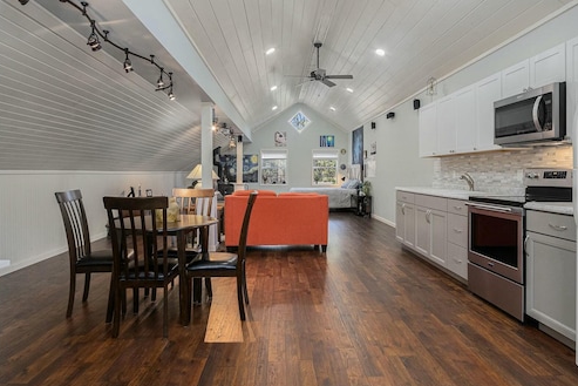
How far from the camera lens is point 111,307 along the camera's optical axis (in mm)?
2724

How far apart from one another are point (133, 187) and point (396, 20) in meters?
5.43

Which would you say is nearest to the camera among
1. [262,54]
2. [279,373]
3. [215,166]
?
[279,373]

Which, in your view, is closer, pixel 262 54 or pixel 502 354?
pixel 502 354

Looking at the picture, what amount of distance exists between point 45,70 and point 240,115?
18.3ft

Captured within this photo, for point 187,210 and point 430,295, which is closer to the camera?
point 430,295

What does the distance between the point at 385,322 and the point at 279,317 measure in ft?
2.61

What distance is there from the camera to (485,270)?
3076 millimetres

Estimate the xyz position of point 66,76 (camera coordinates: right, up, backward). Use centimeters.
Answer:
(-201, 105, -318)

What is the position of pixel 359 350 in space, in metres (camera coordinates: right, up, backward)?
(0.44, -0.98, -2.28)

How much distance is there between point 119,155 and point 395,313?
4.85 m

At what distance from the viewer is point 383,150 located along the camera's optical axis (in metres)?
8.05

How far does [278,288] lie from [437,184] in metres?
3.11

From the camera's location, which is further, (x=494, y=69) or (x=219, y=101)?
(x=219, y=101)

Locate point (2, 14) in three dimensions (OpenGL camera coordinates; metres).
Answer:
(-1.81, 1.13, -2.21)

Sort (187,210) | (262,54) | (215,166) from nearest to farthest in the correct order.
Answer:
(187,210) < (262,54) < (215,166)

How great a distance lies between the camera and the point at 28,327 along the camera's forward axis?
2592mm

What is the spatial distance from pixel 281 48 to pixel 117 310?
445cm

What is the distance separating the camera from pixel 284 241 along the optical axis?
198 inches

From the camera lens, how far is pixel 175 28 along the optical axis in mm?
3234

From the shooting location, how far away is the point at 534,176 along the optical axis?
267cm

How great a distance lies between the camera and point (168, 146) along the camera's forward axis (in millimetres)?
7098

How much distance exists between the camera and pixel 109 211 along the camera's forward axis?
2418 mm
